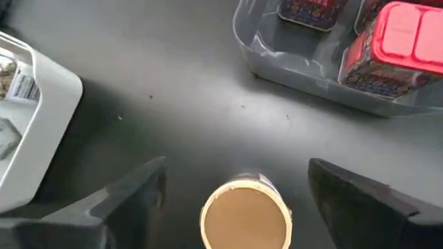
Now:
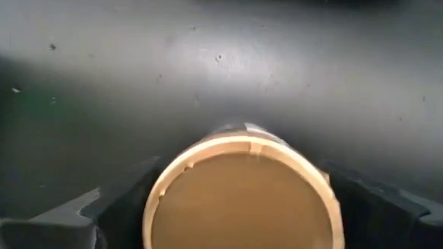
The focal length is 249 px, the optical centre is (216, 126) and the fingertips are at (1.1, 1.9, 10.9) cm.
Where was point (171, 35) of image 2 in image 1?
[228, 107]
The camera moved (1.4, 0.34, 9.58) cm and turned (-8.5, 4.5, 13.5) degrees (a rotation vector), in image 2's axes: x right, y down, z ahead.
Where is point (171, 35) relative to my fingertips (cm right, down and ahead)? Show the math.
Match in image 1: (228, 107)
Lens distortion: small
Without the rotation = (228, 107) rotated by (8.5, -4.5, -13.5) degrees = (199, 69)
Parallax in y = 69 - 35 = 34 px
Pixels from centre = 69 - 126 = -57 px
Depth = (focal length · move down - pixels from centre · move ahead) / parallax = (249 · 0.34 - (-57) · 9.58) / 34 = (84.66 - (-546.06)) / 34 = 630.72 / 34 = 18.6 cm
Right of the camera = (x - centre x) · depth / focal length = (171 - 216) · 18.6 / 249 = -3.4 cm
Down from the camera = (y - centre y) · depth / focal length = (35 - 126) · 18.6 / 249 = -6.8 cm
Offset = (right, down, depth) - fingertips = (-3.4, -6.8, 18.6) - (1.1, 1.9, 10.9) = (-4.5, -8.7, 7.7) cm
If I closed now, would that point be between the fingertips? no
